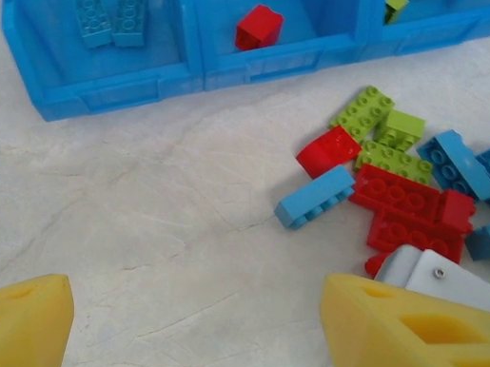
<question>Scanning the image right to left, which of the blue brick at pixel (314, 199) or the light blue lego at pixel (485, 241) would the arm reach last?</question>
<answer>the blue brick</answer>
<question>If a printed copy of the photo were rotated by 180 degrees once, where would the light blue lego at pixel (485, 241) be, left or right?</question>
<answer>left</answer>
<question>If the gripper pulled the blue brick at pixel (314, 199) sideways toward itself, which way would the blue brick at pixel (314, 199) slide, right or left, from the camera's view?</question>
<answer>left</answer>
